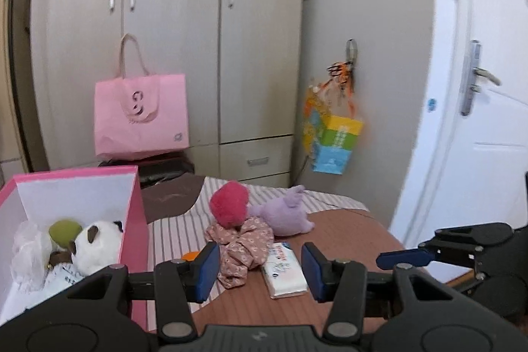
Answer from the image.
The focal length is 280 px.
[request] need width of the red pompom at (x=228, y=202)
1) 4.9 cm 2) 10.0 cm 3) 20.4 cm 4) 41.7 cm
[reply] 1
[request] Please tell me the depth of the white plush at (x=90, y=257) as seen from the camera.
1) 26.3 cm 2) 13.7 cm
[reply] 1
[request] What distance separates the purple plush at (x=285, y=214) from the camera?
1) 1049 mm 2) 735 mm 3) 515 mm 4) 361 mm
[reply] 4
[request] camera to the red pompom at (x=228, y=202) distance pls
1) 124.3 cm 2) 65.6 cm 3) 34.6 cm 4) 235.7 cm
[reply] 3
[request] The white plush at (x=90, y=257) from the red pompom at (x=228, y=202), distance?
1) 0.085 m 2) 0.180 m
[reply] 2
